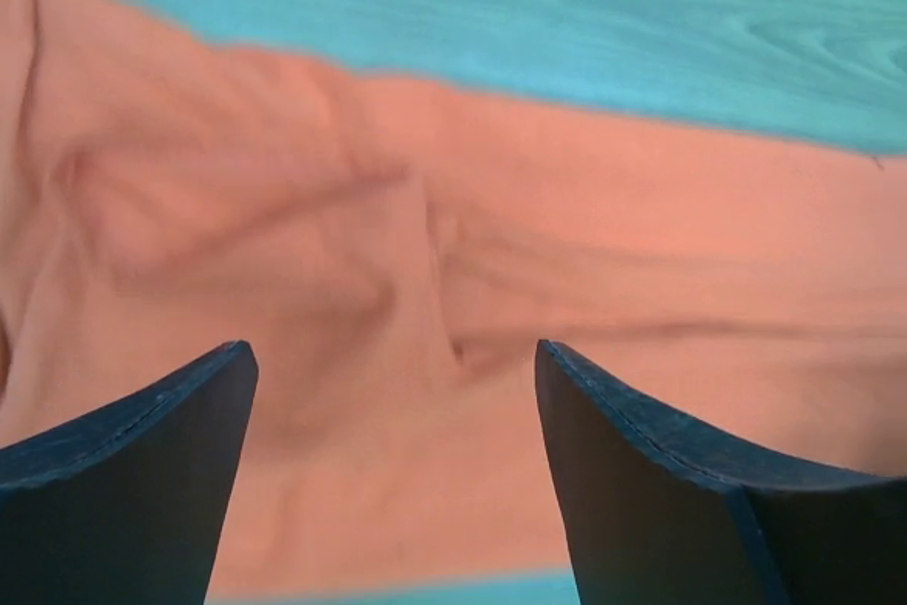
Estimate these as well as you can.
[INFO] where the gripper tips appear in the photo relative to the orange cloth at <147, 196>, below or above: below
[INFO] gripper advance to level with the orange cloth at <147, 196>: 9.7 cm
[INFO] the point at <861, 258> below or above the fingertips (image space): above
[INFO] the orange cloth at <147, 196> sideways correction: left by 10.1 cm
